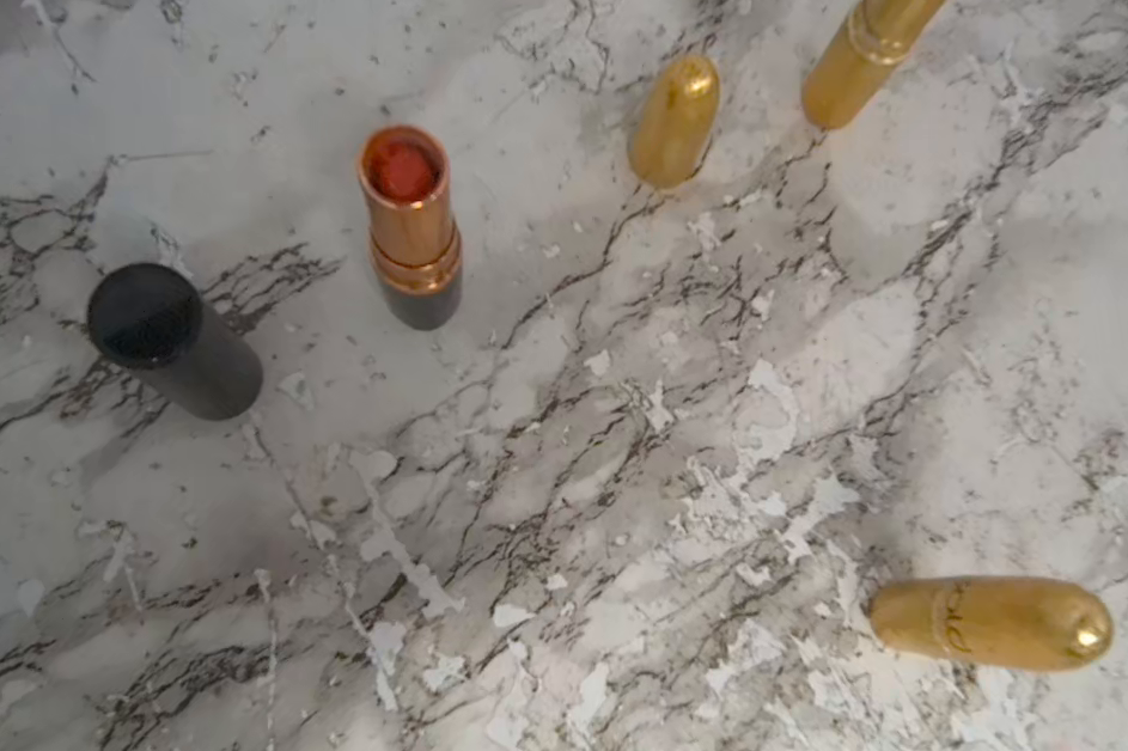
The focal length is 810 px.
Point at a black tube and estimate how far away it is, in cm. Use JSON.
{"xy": [157, 329], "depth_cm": 15.0}
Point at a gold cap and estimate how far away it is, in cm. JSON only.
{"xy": [683, 99], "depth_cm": 19.5}
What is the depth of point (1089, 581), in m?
0.236
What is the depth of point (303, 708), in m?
0.186
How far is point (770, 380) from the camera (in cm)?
22.4
